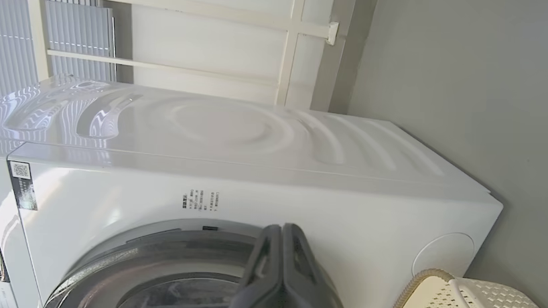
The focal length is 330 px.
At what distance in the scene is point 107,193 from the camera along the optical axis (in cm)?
38.6

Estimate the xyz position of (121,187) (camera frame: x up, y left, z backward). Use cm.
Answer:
(-4.0, 18.0, -38.6)

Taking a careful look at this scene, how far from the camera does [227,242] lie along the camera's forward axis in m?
0.39

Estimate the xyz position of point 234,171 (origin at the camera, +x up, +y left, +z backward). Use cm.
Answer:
(-2.2, 4.9, -41.6)

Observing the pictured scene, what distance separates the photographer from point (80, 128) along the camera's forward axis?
451 mm

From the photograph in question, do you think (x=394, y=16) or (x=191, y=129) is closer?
(x=191, y=129)

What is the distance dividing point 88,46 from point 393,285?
0.98 metres

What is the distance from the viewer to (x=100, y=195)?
386 mm

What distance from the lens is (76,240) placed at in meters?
0.41

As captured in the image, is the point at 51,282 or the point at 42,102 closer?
the point at 51,282

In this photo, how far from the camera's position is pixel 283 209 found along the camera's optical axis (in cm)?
42.0

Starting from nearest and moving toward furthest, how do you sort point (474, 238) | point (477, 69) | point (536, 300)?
1. point (536, 300)
2. point (474, 238)
3. point (477, 69)

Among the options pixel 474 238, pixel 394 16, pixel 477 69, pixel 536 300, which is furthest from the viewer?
pixel 394 16

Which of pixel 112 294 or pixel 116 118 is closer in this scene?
pixel 112 294

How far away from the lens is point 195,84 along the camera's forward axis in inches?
40.44

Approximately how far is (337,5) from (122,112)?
0.74 m

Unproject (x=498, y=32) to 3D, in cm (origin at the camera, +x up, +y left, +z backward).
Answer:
(19.4, -35.8, -53.3)

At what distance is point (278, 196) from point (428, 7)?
58.4 cm

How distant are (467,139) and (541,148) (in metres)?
0.14

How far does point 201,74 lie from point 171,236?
71.8cm

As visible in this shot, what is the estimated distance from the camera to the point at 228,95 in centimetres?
105.4

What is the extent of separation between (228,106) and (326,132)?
191mm

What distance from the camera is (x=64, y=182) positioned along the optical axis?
374 mm
